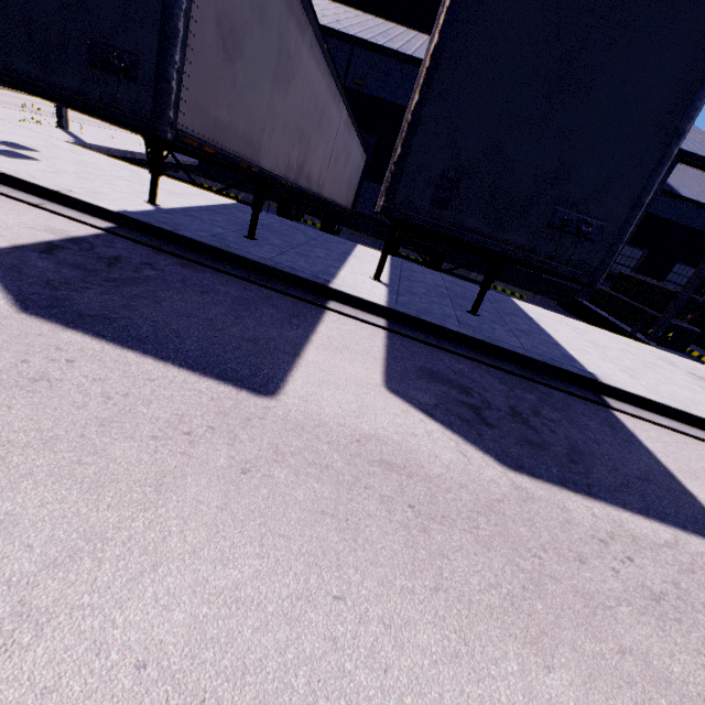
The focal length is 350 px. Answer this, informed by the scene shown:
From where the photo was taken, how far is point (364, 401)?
382 cm

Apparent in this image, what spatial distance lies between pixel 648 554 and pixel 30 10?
305 inches

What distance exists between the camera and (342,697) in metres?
1.62

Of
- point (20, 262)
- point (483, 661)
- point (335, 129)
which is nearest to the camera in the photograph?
point (483, 661)

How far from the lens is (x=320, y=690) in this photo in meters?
1.62

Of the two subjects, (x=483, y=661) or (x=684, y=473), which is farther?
(x=684, y=473)

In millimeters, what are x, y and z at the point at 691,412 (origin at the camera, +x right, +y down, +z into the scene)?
(5874, 1041, 6113)

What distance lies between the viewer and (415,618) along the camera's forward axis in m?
2.02

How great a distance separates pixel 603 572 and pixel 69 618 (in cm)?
346

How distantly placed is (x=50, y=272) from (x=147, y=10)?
2953 mm

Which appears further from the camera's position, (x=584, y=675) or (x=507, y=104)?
(x=507, y=104)

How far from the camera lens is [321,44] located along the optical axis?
22.7 ft

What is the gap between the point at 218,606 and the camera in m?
1.78

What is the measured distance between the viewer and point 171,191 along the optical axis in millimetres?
9336

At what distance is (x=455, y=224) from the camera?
3859 mm

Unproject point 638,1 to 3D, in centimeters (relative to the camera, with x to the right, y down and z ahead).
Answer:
(252, -309, 310)

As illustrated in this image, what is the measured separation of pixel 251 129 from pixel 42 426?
5024mm

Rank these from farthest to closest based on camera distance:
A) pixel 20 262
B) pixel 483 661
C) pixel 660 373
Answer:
pixel 660 373 → pixel 20 262 → pixel 483 661

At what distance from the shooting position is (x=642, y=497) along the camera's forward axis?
384 cm

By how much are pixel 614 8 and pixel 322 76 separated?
610cm

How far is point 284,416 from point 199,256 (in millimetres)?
4205

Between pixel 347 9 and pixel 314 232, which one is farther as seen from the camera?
pixel 347 9

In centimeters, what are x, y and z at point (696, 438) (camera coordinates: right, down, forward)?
(572, 144, 586)
